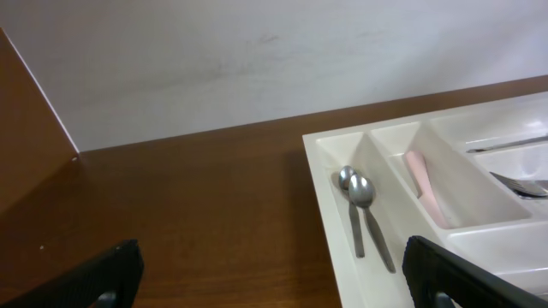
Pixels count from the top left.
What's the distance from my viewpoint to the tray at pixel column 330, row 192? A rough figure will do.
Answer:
Around 12 inches
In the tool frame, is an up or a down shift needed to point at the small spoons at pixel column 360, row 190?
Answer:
Down
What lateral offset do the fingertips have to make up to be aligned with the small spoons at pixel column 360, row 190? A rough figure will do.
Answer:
Right 4 inches
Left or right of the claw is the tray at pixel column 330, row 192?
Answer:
Right
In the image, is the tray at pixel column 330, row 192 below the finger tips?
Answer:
No
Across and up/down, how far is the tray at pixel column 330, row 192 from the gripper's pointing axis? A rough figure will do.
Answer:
Right 2 inches; down 4 inches
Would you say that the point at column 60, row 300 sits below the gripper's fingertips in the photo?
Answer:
Yes
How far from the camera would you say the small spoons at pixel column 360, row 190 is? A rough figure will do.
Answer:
Around 13 inches
